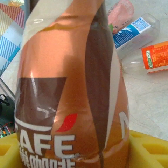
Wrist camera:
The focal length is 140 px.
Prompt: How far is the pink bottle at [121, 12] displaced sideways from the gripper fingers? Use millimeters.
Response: right by 121 millimeters

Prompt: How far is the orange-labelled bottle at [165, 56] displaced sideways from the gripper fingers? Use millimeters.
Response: right by 172 millimeters

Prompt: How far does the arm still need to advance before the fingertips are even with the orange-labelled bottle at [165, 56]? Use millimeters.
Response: ~191 millimeters

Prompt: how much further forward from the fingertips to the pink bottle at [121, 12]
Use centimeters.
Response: ~34 centimeters

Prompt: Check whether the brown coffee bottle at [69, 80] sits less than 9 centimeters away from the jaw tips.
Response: yes

